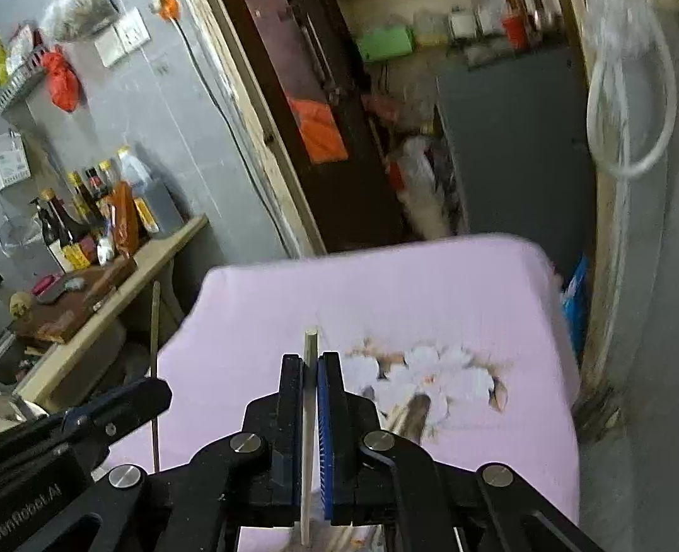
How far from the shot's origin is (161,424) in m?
0.387

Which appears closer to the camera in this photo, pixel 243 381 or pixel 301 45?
pixel 243 381

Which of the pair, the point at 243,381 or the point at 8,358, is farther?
the point at 8,358

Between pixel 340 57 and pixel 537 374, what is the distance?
1.460 metres

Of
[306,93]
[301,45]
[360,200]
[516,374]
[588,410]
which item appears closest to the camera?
[516,374]

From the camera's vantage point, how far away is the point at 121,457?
35.7cm

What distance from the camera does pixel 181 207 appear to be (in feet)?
3.102

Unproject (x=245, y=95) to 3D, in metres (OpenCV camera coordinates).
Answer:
(-0.189, -0.375, 0.728)

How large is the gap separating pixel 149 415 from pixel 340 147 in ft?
5.066

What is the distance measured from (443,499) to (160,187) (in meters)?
0.949

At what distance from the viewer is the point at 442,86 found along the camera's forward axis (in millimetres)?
915

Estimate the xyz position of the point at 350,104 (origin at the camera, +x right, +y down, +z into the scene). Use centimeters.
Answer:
(5.5, -67.7, 143.5)

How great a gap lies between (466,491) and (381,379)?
11.70 inches

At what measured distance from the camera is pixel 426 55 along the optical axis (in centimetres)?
162.1

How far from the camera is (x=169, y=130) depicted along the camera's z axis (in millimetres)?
809

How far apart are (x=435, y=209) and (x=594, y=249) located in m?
0.962

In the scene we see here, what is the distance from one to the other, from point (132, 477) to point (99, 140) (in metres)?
1.106

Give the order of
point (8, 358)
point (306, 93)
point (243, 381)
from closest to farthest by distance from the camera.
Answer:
1. point (243, 381)
2. point (8, 358)
3. point (306, 93)

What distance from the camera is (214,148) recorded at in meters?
0.814

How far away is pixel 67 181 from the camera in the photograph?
989 millimetres

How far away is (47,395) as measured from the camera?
516 mm

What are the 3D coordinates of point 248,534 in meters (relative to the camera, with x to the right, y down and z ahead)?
(-0.067, 0.206, 0.253)

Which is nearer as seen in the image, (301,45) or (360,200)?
(301,45)
